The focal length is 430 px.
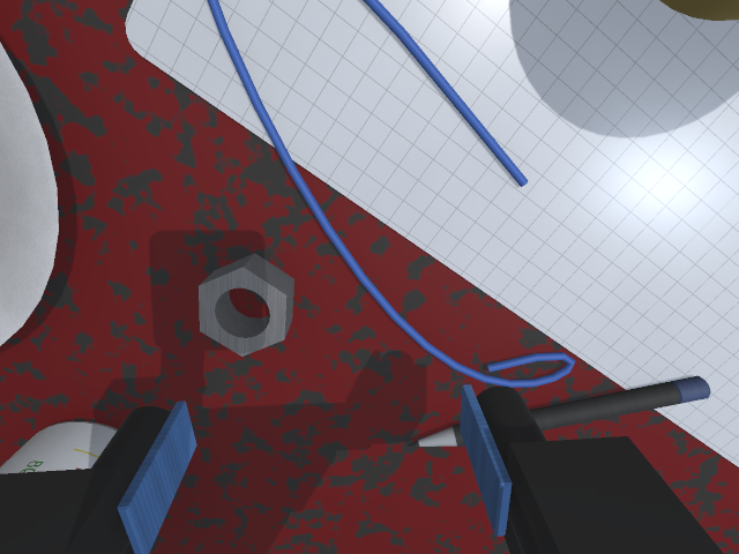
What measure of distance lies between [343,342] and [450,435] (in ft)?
0.21

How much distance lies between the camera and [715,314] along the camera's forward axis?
175 mm

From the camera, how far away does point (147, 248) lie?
16.8cm

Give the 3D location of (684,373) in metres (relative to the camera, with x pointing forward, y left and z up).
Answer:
(0.184, -0.136, -0.042)

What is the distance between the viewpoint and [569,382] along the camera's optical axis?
0.618 ft

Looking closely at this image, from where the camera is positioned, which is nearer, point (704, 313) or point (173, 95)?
point (173, 95)

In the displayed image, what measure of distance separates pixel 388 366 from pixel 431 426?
0.124ft

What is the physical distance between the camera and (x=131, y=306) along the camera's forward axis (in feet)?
0.58

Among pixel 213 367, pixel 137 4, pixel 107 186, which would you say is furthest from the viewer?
pixel 213 367

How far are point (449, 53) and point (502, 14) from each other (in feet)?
0.07

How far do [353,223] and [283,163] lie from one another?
0.111ft

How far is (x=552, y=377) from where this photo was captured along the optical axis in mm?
182

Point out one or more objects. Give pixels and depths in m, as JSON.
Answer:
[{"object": "pen", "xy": [595, 407], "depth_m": 0.181}, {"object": "nut", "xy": [239, 324], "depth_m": 0.170}]

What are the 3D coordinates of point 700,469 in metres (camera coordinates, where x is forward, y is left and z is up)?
(0.205, -0.159, -0.092)

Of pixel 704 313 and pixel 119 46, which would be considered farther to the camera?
pixel 704 313

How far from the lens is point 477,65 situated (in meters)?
0.14

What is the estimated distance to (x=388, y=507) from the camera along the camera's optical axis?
21.5cm

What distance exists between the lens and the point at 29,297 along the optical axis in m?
0.15
